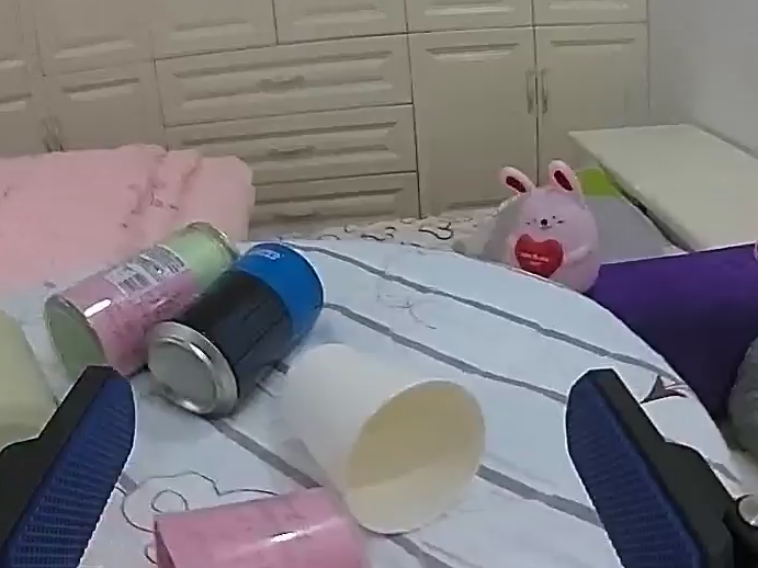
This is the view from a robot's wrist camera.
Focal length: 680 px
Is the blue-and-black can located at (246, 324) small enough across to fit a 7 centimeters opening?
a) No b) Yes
b
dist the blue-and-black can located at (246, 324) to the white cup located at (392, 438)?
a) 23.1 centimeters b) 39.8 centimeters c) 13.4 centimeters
c
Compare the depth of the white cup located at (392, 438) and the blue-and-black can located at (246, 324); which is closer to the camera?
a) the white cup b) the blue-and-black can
a
